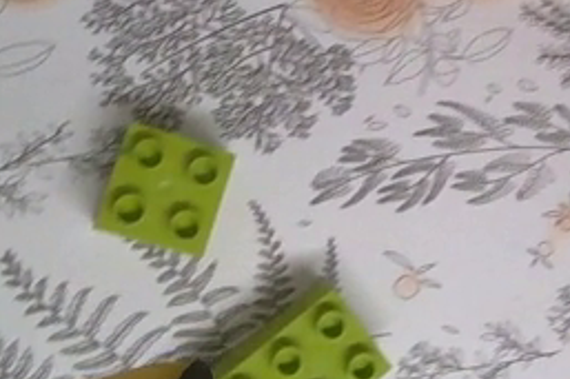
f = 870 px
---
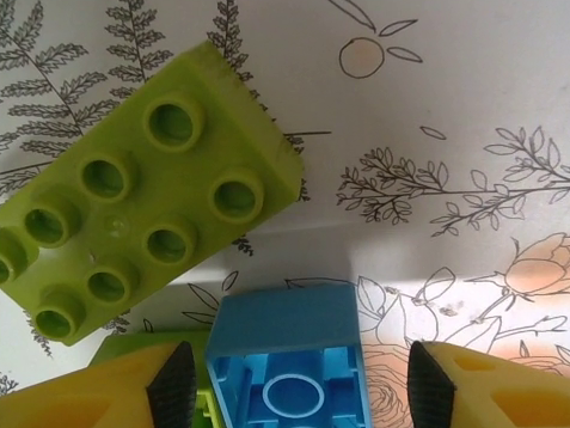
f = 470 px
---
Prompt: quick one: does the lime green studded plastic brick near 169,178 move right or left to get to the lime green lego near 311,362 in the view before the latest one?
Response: right

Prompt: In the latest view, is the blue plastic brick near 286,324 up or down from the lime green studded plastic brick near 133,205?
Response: down

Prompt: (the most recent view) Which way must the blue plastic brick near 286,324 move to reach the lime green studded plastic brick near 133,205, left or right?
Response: left

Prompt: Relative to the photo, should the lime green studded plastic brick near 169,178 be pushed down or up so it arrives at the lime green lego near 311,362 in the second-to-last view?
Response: down

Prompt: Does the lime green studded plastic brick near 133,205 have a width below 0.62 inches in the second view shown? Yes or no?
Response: No.

